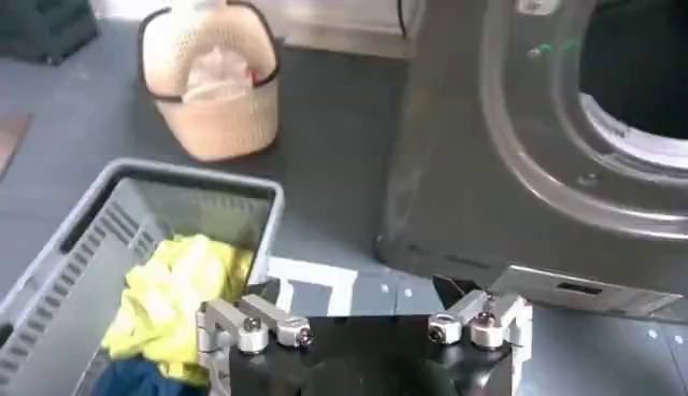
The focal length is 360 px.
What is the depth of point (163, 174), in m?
0.569
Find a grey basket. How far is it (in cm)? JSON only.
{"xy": [161, 203], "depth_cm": 62.1}
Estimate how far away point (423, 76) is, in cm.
38.3
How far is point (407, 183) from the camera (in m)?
0.519
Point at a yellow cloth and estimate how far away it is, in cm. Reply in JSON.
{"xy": [172, 296], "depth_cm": 56.3}
